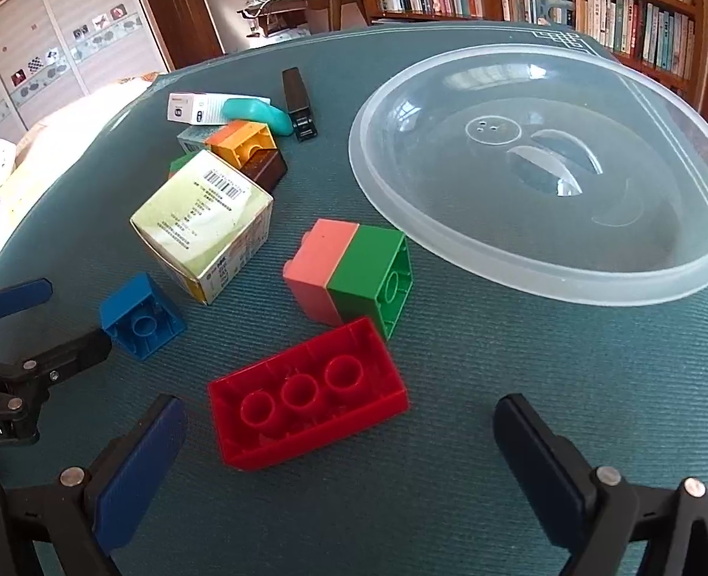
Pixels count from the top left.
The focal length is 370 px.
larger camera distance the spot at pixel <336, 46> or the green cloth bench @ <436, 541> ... spot at pixel <336, 46>
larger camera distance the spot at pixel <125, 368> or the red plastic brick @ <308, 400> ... spot at pixel <125, 368>
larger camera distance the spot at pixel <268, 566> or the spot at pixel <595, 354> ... spot at pixel <595, 354>
